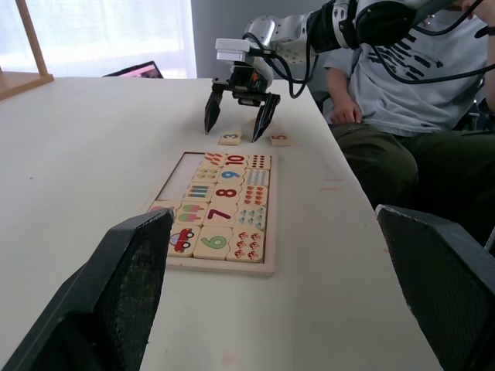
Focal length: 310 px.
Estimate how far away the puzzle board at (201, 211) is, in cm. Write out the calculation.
Actual size: about 12.5 cm
Endpoints: (144, 209), (275, 215)
Size in the image = sqrt((275 - 144)^2 + (215 - 209)^2) = 131 px
Distance from the camera = focal length * actual size / size in the image = 310 * 12.5 / 131 = 29.6 cm
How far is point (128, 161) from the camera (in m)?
0.378
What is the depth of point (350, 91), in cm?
104.5
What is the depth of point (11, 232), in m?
0.262
